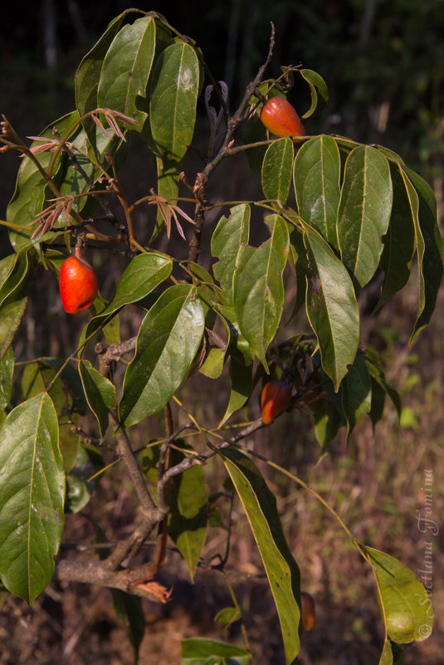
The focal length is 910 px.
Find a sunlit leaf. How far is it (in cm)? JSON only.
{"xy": [162, 354], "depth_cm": 39.7}
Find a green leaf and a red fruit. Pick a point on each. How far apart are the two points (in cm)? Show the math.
Green leaf: at (331, 307), depth ≈ 38.4 cm
Red fruit: at (77, 285), depth ≈ 40.9 cm
Offset across the image ≈ 11.2 cm
Depth offset = 40.9 - 38.4 = 2.5 cm
Straight-line distance = √(offset across the image² + depth offset²) = √(11.2² + 2.5²) = 11.5 cm
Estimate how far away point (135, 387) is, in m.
0.39
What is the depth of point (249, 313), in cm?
38.6
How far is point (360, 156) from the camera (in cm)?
40.6
